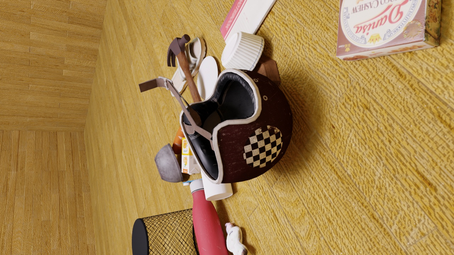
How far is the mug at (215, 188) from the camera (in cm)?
90.1
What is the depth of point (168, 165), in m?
1.103
